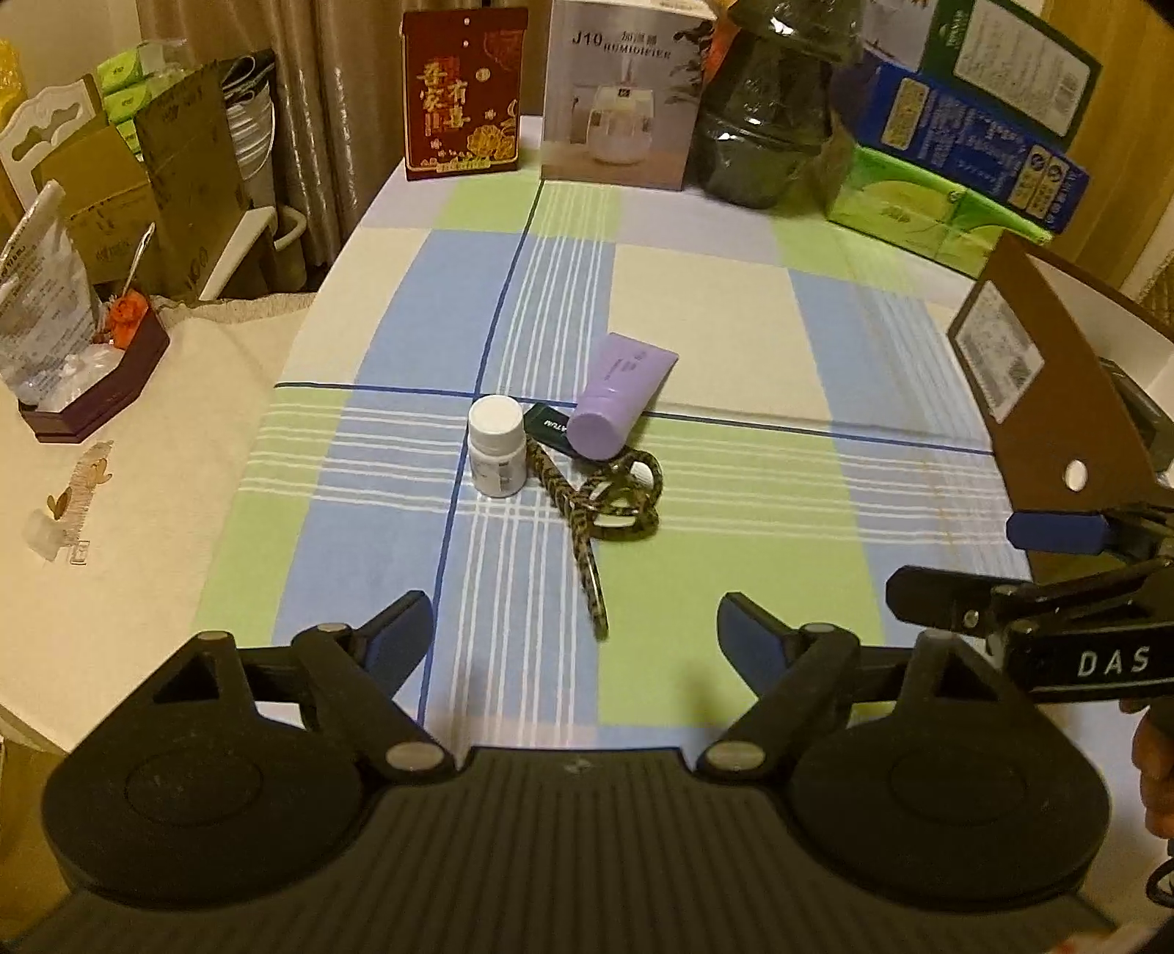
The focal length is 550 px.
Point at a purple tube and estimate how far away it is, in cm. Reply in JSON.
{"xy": [621, 396], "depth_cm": 26.1}
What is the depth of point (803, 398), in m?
0.323
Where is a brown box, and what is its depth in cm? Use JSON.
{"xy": [1041, 410], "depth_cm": 26.3}
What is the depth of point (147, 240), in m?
0.653
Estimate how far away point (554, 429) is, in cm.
28.9
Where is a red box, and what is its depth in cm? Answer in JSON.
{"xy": [464, 96], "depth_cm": 37.4}
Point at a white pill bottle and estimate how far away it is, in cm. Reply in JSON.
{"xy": [497, 456], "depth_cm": 24.2}
